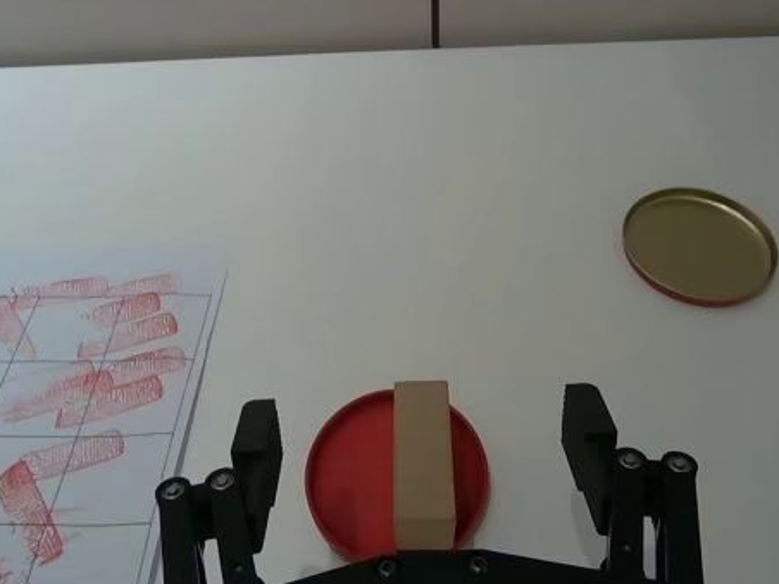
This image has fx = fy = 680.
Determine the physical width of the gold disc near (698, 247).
8.4 centimetres

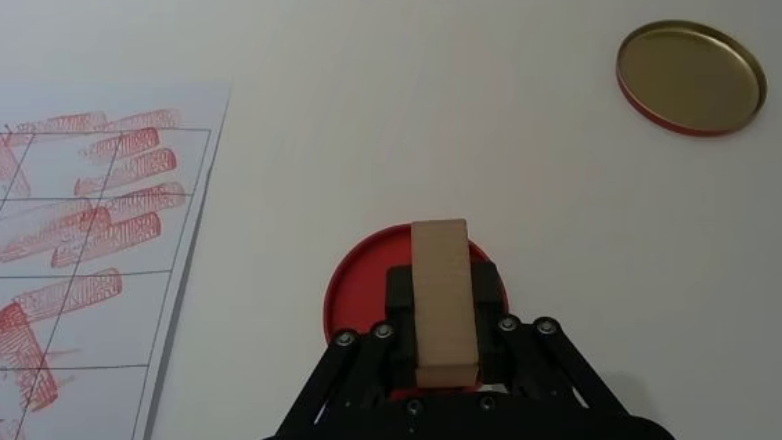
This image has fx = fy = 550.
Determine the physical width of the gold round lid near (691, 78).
8.2 centimetres

